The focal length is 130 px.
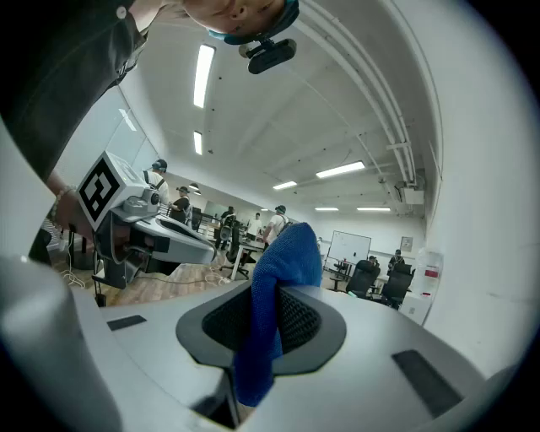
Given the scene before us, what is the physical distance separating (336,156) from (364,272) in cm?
294.4

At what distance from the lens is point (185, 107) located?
2481 millimetres

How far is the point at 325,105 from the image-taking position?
76.09 inches

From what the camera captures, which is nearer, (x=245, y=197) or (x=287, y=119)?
(x=287, y=119)

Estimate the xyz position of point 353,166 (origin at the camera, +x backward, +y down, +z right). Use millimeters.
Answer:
(-2196, -973, 1713)

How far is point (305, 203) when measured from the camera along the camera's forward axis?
6314 millimetres

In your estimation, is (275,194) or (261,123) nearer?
(261,123)

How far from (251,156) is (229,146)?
0.872m

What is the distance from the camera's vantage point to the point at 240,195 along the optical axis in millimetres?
5160

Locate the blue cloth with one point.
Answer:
(272, 313)

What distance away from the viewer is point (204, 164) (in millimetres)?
4493

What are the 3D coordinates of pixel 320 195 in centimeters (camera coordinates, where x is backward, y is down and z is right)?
(-542.4, -87.8, 229.8)

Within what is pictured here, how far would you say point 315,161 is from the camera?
3654 millimetres

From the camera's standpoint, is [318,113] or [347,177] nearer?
[318,113]

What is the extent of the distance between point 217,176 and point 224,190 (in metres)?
0.604

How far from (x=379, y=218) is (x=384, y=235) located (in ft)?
2.407

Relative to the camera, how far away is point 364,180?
11.015 ft

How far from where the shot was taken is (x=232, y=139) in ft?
12.368
